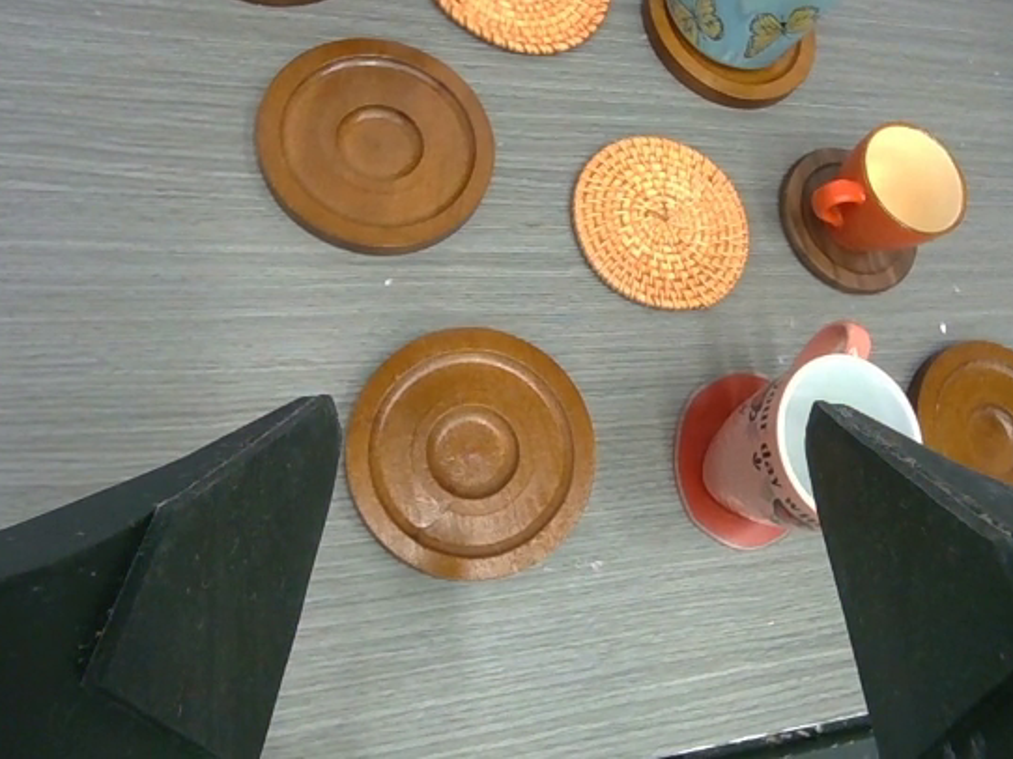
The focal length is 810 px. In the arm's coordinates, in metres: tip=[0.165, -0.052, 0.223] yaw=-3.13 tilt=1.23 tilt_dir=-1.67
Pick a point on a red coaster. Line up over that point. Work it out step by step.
Red coaster: at (735, 533)
Spot straight below the gripper: (419, 515)
Gap right in the picture ≈ 0.150 m
Gap up in the picture ≈ -0.004 m
Picture right, in the arm's axes = (cos(yaw), sin(yaw)) = (cos(-3.13), sin(-3.13)) = (-1.000, -0.012)
Picture up, in the arm's axes = (-sin(yaw), cos(yaw)) = (0.012, -1.000)
Move = gap right × picture right + gap up × picture up = 0.150 × (-1.000, -0.012) + (-0.004) × (0.012, -1.000) = (-0.150, 0.002) m
Target = tip + move = (0.165, -0.052) + (-0.150, 0.002) = (0.015, -0.050) m
Distance to move = √((-0.150)² + 0.002²) = 0.150 m
Lined up before the move (within 0.02 m)? 0.150 ≥ 0.02, so no
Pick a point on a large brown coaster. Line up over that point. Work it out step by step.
Large brown coaster: at (989, 408)
Spot straight below the gripper: (419, 515)
Gap right in the picture ≈ 0.311 m
Gap up in the picture ≈ 0.067 m
Picture right, in the arm's axes = (cos(yaw), sin(yaw)) = (cos(-3.13), sin(-3.13)) = (-1.000, -0.012)
Picture up, in the arm's axes = (-sin(yaw), cos(yaw)) = (0.012, -1.000)
Move = gap right × picture right + gap up × picture up = 0.311 × (-1.000, -0.012) + 0.067 × (0.012, -1.000) = (-0.310, -0.071) m
Target = tip + move = (0.165, -0.052) + (-0.310, -0.071) = (-0.145, -0.123) m
Distance to move = √((-0.310)² + (-0.071)²) = 0.318 m
Lined up before the move (within 0.02 m)? 0.318 ≥ 0.02, so no
